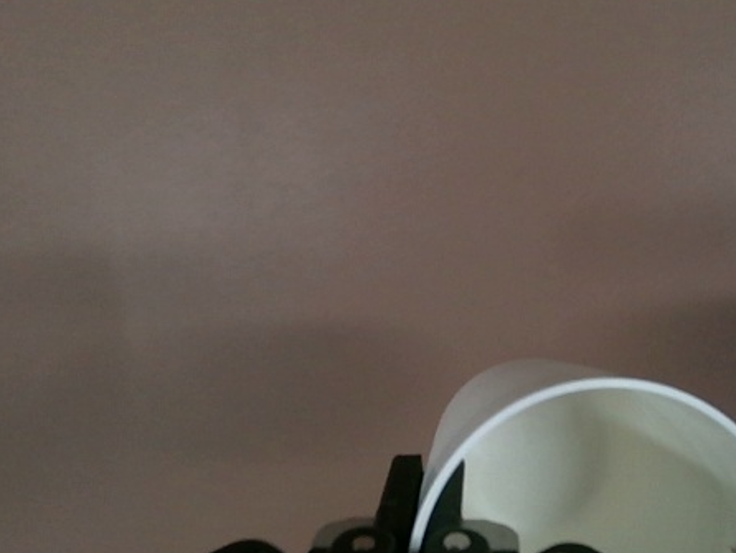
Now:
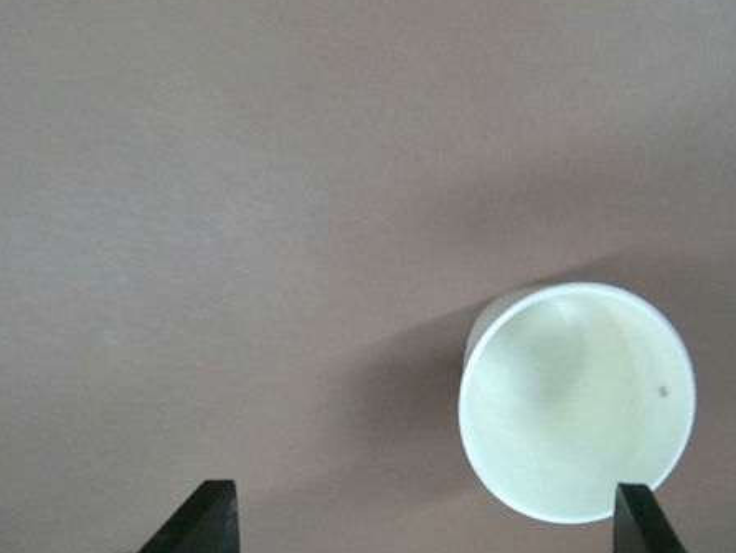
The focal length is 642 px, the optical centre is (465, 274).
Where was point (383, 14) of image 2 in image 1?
[272, 213]
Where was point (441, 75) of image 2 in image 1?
[302, 268]
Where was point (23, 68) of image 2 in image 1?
[22, 184]
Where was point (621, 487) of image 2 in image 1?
on the gripper
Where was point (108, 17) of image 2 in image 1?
[84, 164]
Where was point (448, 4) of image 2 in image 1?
[320, 218]
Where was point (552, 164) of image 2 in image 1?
[368, 355]
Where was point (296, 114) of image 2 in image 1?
[193, 266]
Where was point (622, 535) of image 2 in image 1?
on the gripper
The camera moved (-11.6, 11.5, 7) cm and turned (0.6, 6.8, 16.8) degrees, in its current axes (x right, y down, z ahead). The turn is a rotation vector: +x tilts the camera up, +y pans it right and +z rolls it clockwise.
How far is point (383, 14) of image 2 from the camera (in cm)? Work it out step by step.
Match in image 1: (272, 213)
Lens distortion: small
Without the rotation = (272, 213) rotated by (-0.6, -6.8, -16.8) degrees = (178, 289)
Disparity in y = 289 - 14 = 275 px
Pixels from centre = 289 - 274 = 15 px
Depth = (focal length * move down - pixels from centre * move ahead) / disparity = (642 * 11.5 - 15 * 7) / 275 = (7383 - 105) / 275 = 7278 / 275 = 26.5 cm
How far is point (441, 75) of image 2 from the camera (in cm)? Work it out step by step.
Match in image 1: (302, 268)
Lens distortion: small
Without the rotation = (302, 268) rotated by (-0.6, -6.8, -16.8) degrees = (226, 335)
Disparity in y = 335 - 75 = 260 px
Pixels from centre = 335 - 274 = 61 px
Depth = (focal length * move down - pixels from centre * move ahead) / disparity = (642 * 11.5 - 61 * 7) / 260 = (7383 - 427) / 260 = 6956 / 260 = 26.8 cm
